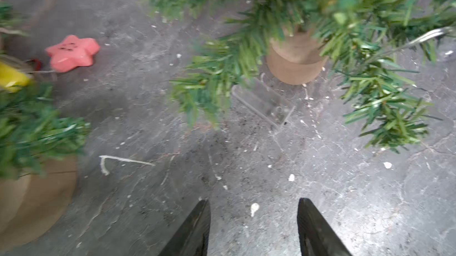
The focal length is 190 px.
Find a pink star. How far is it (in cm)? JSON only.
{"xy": [72, 54], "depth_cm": 25.9}
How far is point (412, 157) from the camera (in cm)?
21.9
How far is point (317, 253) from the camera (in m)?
0.06
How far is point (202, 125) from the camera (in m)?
0.24
